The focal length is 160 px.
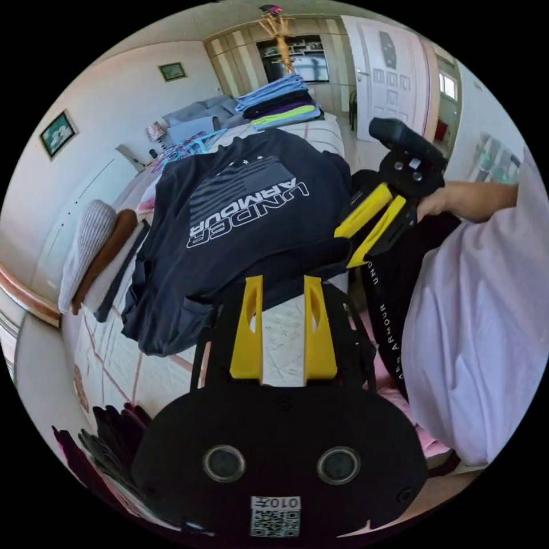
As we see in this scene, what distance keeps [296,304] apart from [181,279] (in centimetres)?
25.1

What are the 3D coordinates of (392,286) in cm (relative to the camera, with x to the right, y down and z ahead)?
(23.9, 1.3, 27.9)

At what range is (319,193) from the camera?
1.139ft

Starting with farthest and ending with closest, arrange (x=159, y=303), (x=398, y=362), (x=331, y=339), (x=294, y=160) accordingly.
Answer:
(x=294, y=160)
(x=159, y=303)
(x=398, y=362)
(x=331, y=339)

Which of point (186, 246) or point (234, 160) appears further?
point (234, 160)

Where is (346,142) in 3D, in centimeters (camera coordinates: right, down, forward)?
(103.5, -202.0, 169.5)

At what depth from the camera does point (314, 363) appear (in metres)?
0.064

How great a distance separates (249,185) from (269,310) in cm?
35.7

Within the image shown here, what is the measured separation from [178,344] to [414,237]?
1.806ft

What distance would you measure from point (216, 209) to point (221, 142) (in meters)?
0.832

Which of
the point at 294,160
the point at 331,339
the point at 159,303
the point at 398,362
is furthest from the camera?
the point at 294,160

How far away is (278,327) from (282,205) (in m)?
0.261

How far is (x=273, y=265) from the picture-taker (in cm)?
27.9

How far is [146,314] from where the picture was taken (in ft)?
0.970

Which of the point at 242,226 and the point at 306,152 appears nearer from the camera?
the point at 242,226

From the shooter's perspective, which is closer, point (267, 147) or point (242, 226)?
point (242, 226)

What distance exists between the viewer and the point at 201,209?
1.361 feet

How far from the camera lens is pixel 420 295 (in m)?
0.192

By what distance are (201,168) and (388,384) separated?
999 millimetres

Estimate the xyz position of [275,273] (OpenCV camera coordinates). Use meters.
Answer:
(-0.002, -0.011, 0.271)

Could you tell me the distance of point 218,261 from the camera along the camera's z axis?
308mm

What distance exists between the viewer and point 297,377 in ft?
0.718

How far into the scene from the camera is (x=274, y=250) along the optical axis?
0.956 feet
